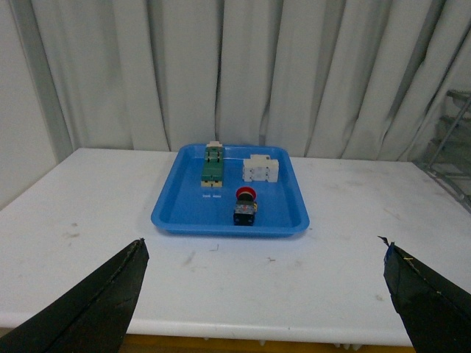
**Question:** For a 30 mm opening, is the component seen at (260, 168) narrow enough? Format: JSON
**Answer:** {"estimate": false}

